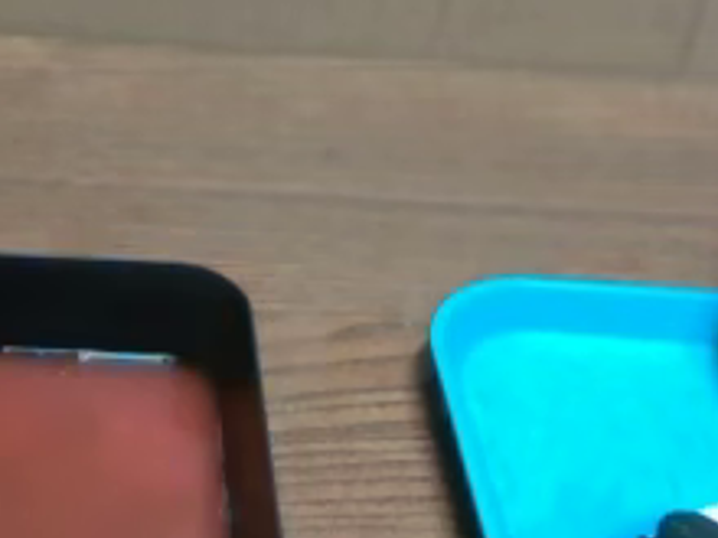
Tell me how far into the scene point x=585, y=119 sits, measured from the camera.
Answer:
599 millimeters.
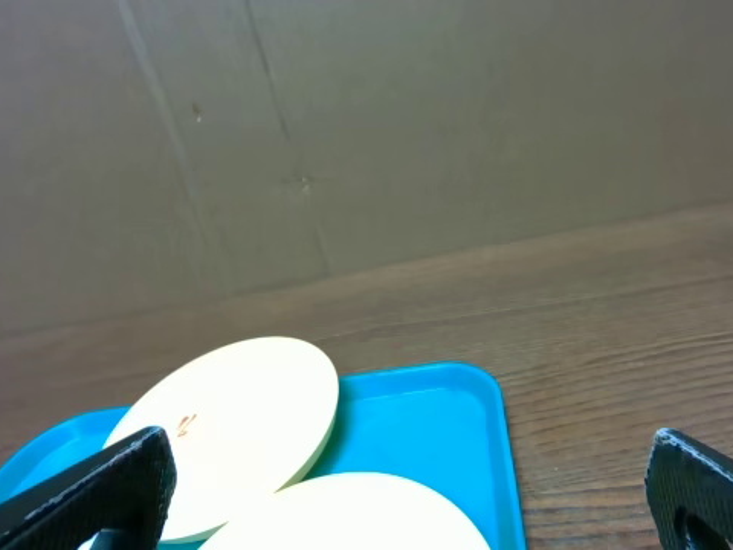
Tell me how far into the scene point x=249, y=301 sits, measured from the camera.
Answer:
649 millimeters.
